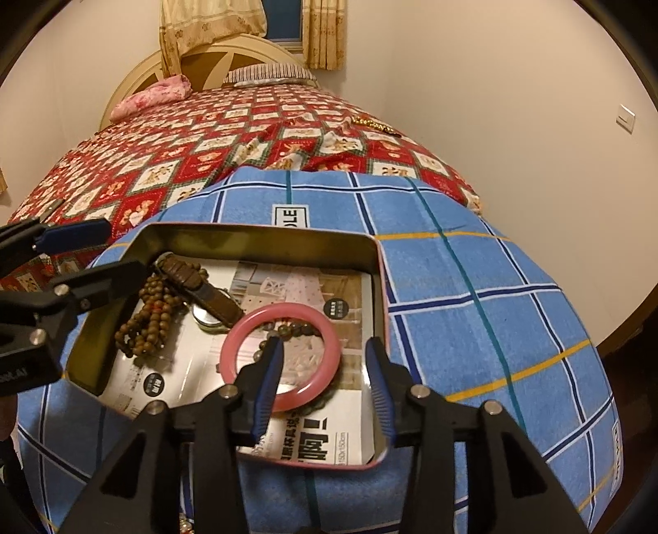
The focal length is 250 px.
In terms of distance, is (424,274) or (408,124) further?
(408,124)

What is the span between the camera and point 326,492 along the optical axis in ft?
0.345

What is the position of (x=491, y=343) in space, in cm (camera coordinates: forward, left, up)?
(16.2, -13.5, -5.0)

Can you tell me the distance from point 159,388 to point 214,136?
0.515m

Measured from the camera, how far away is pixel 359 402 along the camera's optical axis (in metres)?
0.140

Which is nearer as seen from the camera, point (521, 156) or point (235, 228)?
point (235, 228)

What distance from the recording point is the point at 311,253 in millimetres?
196

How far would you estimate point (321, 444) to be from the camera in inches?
4.75

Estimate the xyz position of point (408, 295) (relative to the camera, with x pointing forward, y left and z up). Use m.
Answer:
(0.196, -0.071, -0.012)

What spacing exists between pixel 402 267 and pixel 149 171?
0.447 metres

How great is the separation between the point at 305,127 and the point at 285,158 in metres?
0.211

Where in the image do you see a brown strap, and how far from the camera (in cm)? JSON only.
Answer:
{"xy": [202, 288], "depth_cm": 16.5}

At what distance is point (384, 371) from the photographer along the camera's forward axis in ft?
0.300

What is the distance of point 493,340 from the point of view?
0.164 meters

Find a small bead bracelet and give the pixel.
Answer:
(296,329)

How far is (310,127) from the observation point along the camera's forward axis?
18.33 inches

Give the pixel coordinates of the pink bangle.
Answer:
(281,355)

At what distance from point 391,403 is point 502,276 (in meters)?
0.205

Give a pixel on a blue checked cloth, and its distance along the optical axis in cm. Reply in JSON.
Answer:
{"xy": [473, 312], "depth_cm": 18.1}

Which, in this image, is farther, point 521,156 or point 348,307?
point 521,156

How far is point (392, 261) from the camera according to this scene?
218 mm
